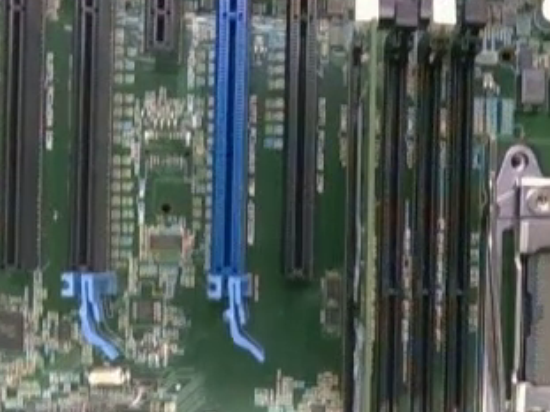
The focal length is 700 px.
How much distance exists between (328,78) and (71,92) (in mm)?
77

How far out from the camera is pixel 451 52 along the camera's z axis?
20.6 centimetres

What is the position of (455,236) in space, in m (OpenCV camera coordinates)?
(0.055, 0.009, 0.208)

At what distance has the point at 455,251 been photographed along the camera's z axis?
207 millimetres

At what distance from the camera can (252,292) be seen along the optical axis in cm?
21.0

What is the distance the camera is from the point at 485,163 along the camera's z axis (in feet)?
0.69

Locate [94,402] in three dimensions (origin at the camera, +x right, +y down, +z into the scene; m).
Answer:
(-0.054, 0.059, 0.211)

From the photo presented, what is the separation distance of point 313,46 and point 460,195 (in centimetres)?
6.3

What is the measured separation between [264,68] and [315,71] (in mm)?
16

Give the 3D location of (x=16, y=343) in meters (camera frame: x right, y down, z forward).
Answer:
(-0.077, 0.041, 0.213)

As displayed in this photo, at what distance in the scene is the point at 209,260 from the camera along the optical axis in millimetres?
212

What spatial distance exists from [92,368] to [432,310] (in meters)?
0.10

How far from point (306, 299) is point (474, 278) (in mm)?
52

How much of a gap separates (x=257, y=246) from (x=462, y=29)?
87mm

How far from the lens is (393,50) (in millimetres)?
207

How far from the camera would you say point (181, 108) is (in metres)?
0.22

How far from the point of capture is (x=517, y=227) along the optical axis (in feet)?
0.67

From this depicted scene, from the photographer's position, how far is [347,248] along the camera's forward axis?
21.0 cm
